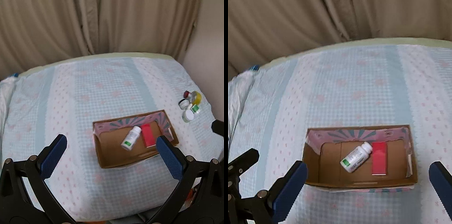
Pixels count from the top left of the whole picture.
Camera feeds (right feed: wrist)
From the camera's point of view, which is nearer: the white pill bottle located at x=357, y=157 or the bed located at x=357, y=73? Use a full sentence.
Between the white pill bottle located at x=357, y=157 and the bed located at x=357, y=73, the one that comes first in depth is the white pill bottle.

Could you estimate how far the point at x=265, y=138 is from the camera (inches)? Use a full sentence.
The point at x=265, y=138 lies at roughly 24.2 in from the camera.

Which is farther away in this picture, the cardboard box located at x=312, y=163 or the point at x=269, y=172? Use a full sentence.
Out of the cardboard box located at x=312, y=163 and the point at x=269, y=172, the one further from the camera is the point at x=269, y=172.

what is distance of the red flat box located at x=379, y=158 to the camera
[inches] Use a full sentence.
The estimated depth of the red flat box located at x=379, y=158 from the camera is 16.1 in.

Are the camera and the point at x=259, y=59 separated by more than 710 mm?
yes

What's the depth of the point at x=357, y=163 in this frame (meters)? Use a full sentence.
The depth of the point at x=357, y=163 is 0.414 m.

